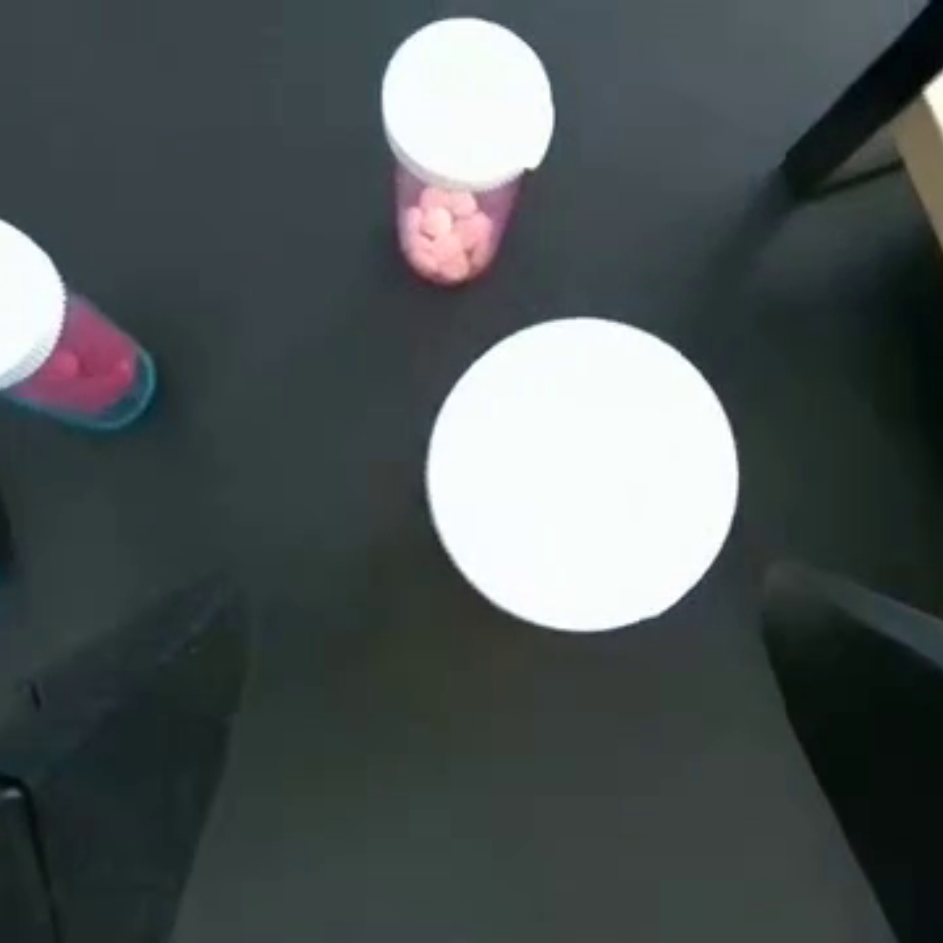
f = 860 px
The separation between the fingertips and the white cap at (x=464, y=87) measures 8cm.
